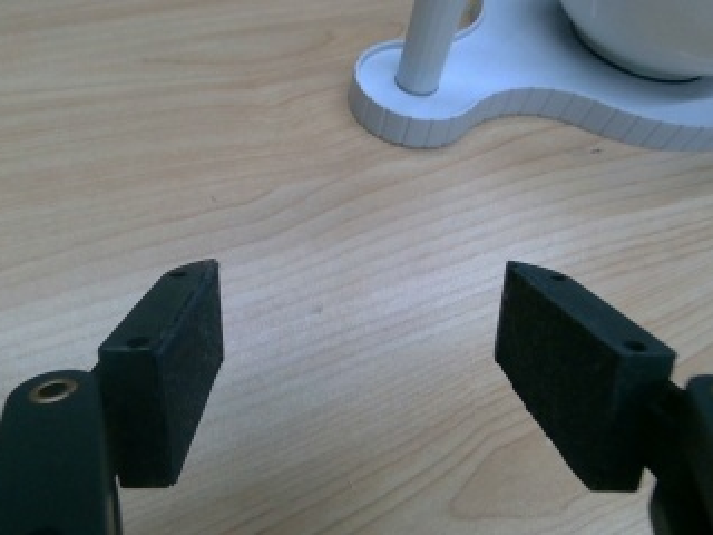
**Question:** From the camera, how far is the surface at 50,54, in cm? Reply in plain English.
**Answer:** The surface at 50,54 is at a depth of 21.5 cm.

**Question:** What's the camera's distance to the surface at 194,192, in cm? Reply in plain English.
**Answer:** The distance between the lens and the surface at 194,192 is 18.7 cm.

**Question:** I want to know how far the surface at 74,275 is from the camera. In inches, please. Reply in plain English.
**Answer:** From where the picture was taken, the surface at 74,275 is about 6.3 in away.

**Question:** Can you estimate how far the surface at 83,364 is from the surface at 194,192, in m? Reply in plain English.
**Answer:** From the surface at 194,192 to the surface at 83,364 it is 0.077 m.

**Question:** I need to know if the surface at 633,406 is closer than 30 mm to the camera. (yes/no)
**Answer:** No

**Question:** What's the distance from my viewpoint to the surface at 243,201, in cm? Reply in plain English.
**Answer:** From where the picture was taken, the surface at 243,201 is about 18.9 cm away.

